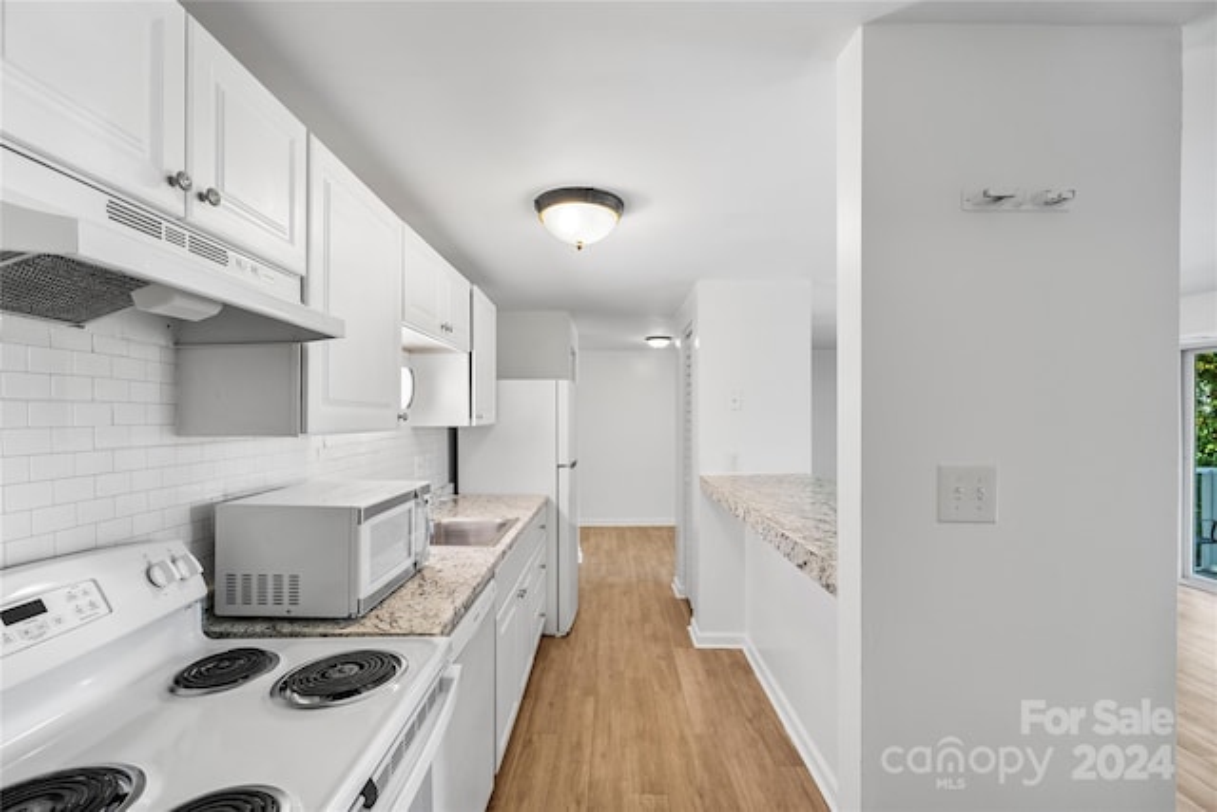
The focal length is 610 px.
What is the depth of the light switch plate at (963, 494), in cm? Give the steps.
Edges: (937, 494), (996, 494)
Actual size ≈ 12.8 cm
Size in pixels = 996 − 937 = 59 px
Distance = focal length × actual size / size in pixels = 610 × 12.8 / 59 = 132.3 cm
